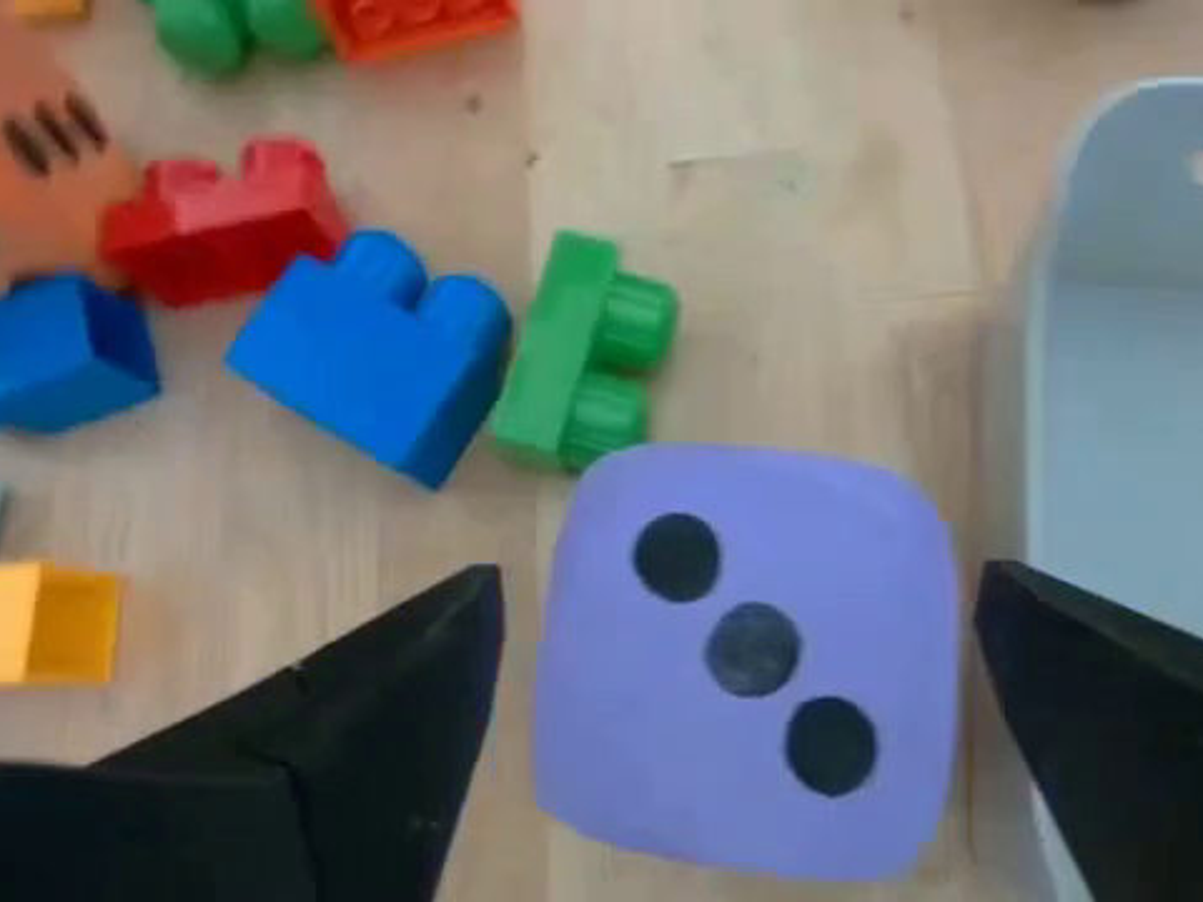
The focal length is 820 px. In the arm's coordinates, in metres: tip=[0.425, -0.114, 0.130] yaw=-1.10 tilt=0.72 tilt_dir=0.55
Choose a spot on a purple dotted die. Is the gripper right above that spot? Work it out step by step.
Purple dotted die: at (748, 700)
Spot straight below the gripper: (733, 638)
Offset right in the picture ≈ 0.002 m
Offset up in the picture ≈ -0.011 m
Picture right, in the arm's axes = (cos(yaw), sin(yaw)) = (cos(-1.10), sin(-1.10)) = (0.454, -0.891)
Picture up, in the arm's axes = (-sin(yaw), cos(yaw)) = (0.891, 0.454)
Move = offset right * picture right + offset up * picture up = 0.002 * (0.454, -0.891) + (-0.011) * (0.891, 0.454) = (-0.009, -0.007) m
Target = tip + move = (0.425, -0.114) + (-0.009, -0.007) = (0.416, -0.121) m
Distance to move = sqrt((-0.009)^2 + (-0.007)^2) = 0.011 m
Lined up (within 0.02 m)? 0.011 < 0.02, so yes
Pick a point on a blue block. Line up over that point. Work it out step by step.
Blue block: at (369, 347)
Spot straight below the gripper: (733, 638)
Offset right in the picture ≈ -0.097 m
Offset up in the picture ≈ 0.085 m
Picture right, in the arm's axes = (cos(yaw), sin(yaw)) = (cos(-1.10), sin(-1.10)) = (0.454, -0.891)
Picture up, in the arm's axes = (-sin(yaw), cos(yaw)) = (0.891, 0.454)
Move = offset right * picture right + offset up * picture up = -0.097 * (0.454, -0.891) + 0.085 * (0.891, 0.454) = (0.032, 0.125) m
Target = tip + move = (0.425, -0.114) + (0.032, 0.125) = (0.457, 0.011) m
Distance to move = sqrt(0.032^2 + 0.125^2) = 0.129 m
Lined up already (within 0.02 m)? 0.129 >= 0.02, so no
